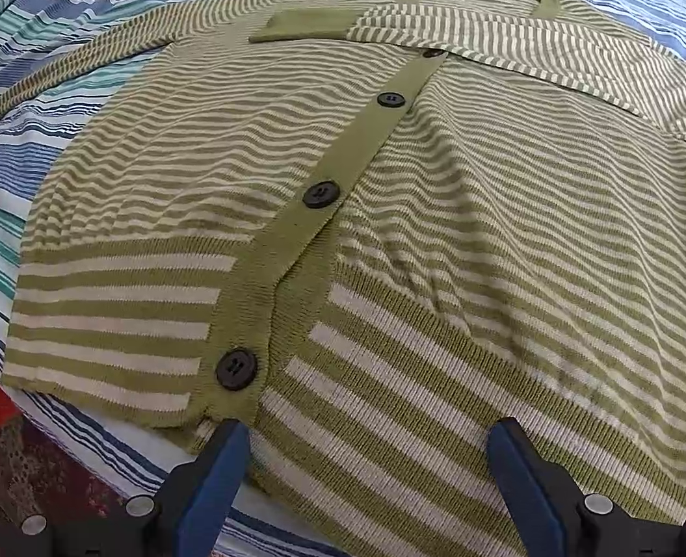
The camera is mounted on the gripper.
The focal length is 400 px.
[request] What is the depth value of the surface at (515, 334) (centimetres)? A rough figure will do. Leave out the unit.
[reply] 12
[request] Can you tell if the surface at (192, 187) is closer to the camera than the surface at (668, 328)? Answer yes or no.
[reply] no
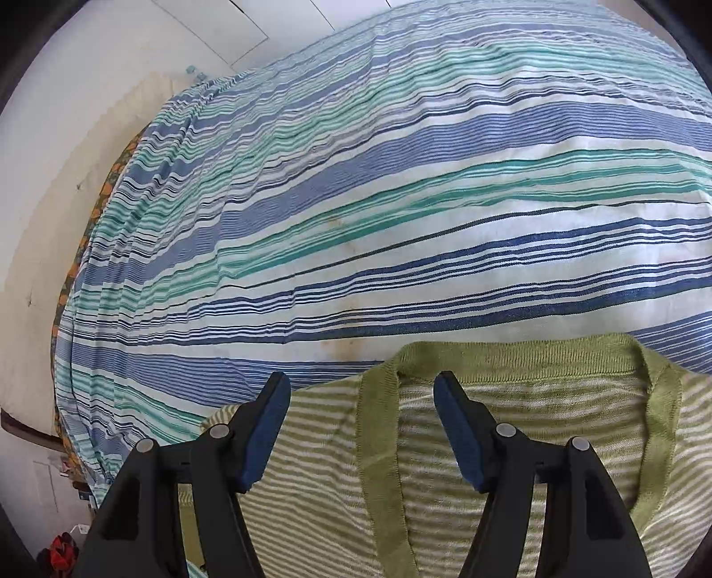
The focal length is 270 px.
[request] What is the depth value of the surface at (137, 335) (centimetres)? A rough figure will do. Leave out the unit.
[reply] 39
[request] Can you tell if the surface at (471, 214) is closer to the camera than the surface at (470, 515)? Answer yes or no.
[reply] no
